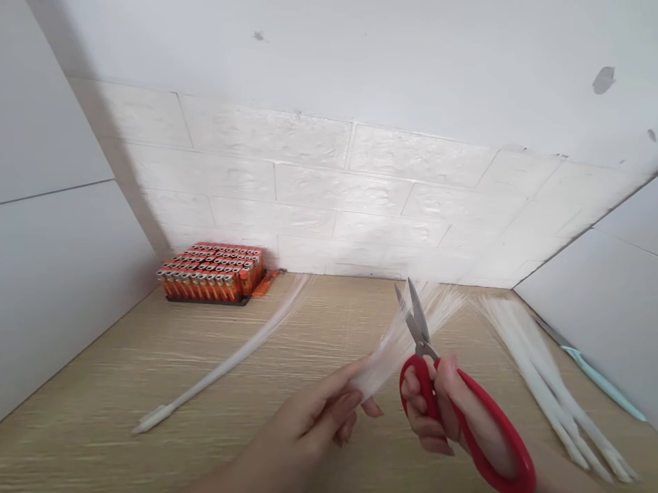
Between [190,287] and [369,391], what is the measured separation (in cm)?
30.7

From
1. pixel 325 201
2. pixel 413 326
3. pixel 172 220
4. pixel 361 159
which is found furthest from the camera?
pixel 172 220

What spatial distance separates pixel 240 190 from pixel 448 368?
0.377 meters

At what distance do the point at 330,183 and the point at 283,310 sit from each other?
10.94 inches

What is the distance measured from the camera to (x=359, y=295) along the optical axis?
416mm

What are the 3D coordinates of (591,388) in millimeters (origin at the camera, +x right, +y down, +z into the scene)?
(374, 269, 257)

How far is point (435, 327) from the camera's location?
0.821 feet

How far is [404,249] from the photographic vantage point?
0.406 metres

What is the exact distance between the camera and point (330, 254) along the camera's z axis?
43.1 cm

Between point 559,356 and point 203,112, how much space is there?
0.679m

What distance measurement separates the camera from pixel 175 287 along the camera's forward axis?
1.206 ft

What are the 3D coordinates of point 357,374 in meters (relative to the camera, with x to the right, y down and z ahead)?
(0.028, 0.161, 0.203)

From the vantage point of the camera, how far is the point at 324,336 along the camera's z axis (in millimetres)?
328

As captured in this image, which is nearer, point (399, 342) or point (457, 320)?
point (399, 342)

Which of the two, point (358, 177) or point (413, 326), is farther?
point (358, 177)

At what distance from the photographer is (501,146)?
265mm

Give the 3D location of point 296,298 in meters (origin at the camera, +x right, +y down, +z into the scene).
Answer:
(-0.054, 0.122, 0.398)

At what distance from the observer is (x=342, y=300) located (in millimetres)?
399

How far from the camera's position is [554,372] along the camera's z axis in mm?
267

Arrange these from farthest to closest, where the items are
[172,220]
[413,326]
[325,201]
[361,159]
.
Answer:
[172,220] > [325,201] > [361,159] > [413,326]

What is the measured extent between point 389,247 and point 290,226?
189 millimetres

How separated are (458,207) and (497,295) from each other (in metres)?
0.294

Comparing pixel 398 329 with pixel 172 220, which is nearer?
pixel 398 329
